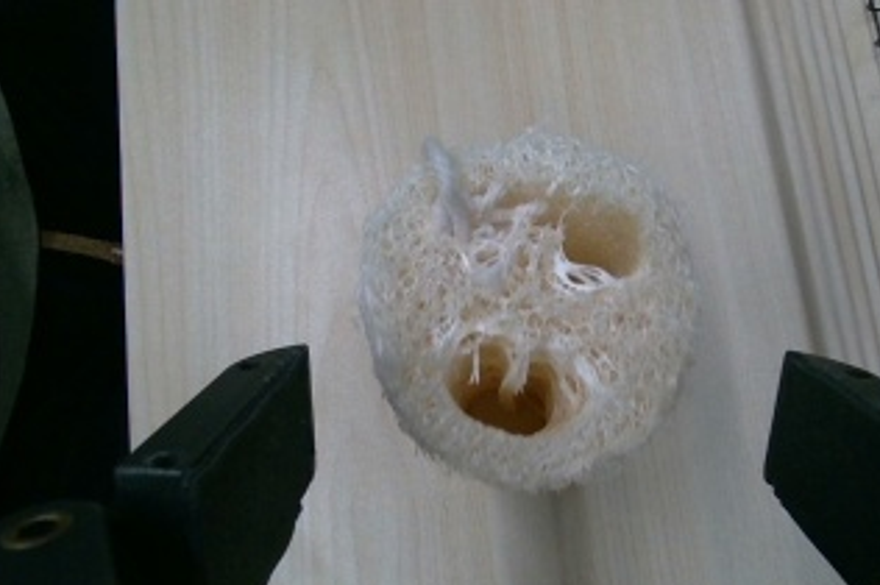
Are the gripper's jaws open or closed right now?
The gripper's jaws are open, with a wide gap between them.
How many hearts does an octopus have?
Three hearts
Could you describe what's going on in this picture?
A round, cream-coloured loofah sponge with a fibrous texture and deep holes sits on light wood. Two dark gripper jaws reach in from the lower left and right, on either side of it. The far left of the view is mostly dark.
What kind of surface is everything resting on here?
It is a pale wooden surface with visible grain.
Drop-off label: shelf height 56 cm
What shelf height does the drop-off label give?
The label gives a shelf height of 56 cm.
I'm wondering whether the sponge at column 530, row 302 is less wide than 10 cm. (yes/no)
Yes
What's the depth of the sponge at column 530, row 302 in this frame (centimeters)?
10.4 cm
